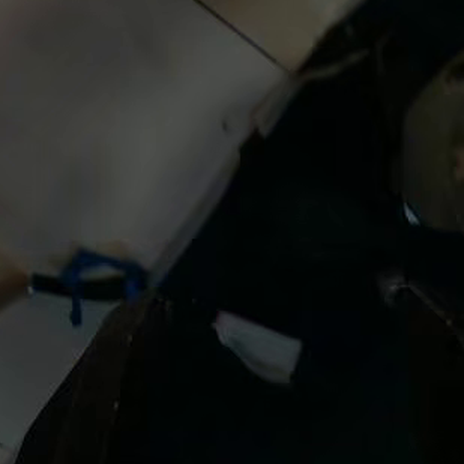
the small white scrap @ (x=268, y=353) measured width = 40 millimeters
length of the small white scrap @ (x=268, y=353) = 76 millimeters
